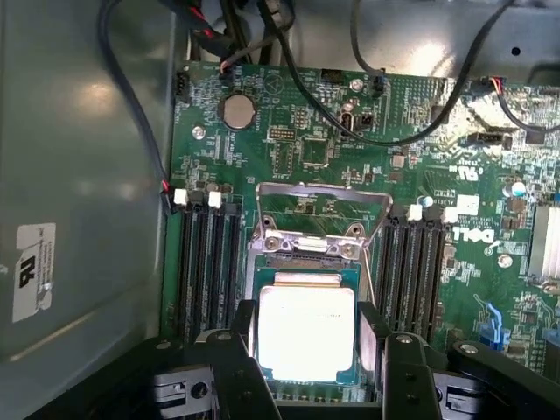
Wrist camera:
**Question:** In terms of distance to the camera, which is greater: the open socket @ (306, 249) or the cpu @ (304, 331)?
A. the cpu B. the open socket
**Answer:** B

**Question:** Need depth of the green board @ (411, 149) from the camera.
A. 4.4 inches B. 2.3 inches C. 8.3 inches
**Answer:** C

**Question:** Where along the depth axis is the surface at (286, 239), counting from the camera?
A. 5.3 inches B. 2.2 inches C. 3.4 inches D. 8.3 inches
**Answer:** D

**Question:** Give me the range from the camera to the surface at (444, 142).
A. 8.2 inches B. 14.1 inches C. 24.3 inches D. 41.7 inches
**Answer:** A

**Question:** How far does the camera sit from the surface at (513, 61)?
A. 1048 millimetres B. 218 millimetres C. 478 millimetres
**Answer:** B

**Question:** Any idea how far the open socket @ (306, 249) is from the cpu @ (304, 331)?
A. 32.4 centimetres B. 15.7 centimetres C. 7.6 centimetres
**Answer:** C

